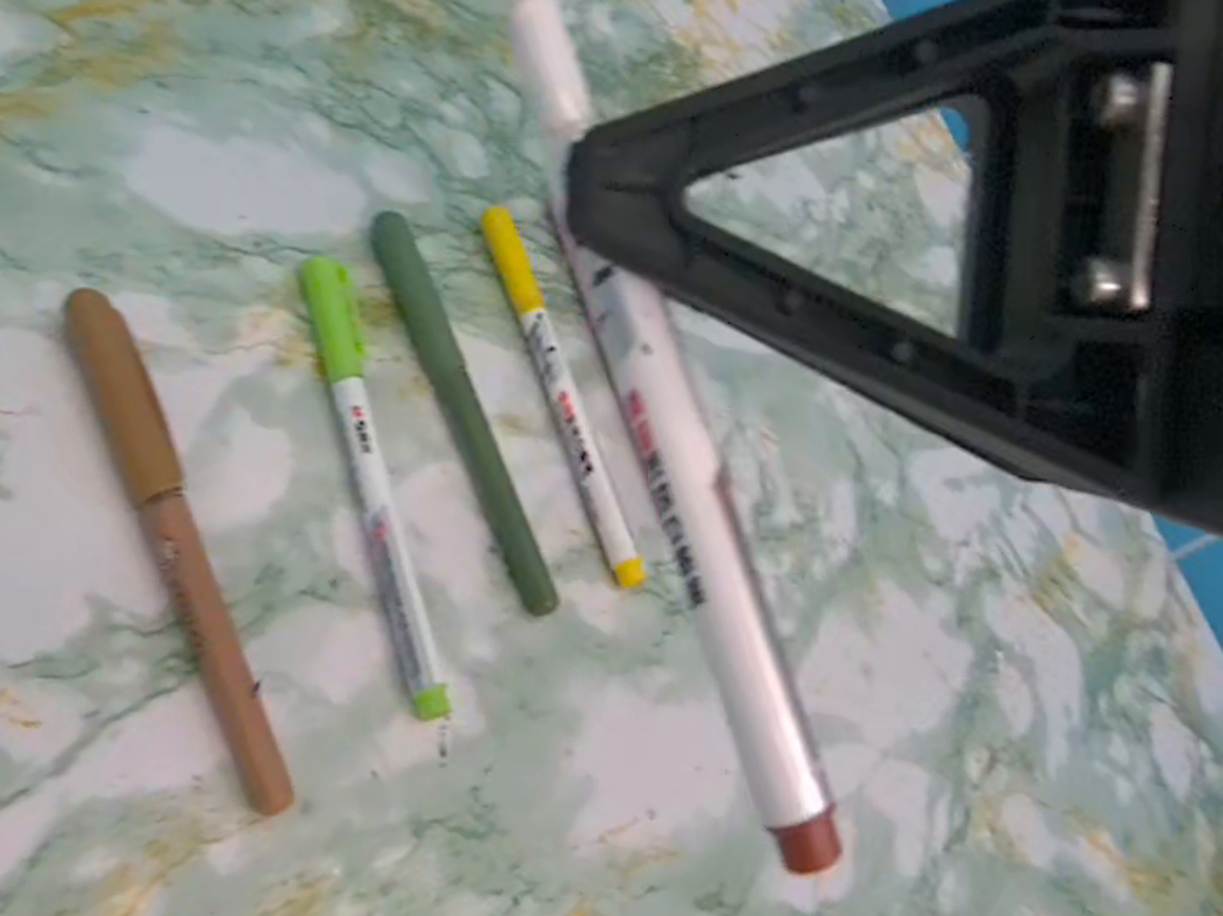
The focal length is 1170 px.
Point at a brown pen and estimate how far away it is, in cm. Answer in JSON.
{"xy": [91, 326], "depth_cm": 31.3}
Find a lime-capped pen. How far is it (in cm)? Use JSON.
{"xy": [324, 276], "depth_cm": 37.3}
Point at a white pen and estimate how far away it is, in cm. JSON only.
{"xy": [626, 312], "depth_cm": 16.2}
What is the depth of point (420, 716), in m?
0.331
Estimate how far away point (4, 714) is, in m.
0.268
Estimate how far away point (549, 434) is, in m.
0.420
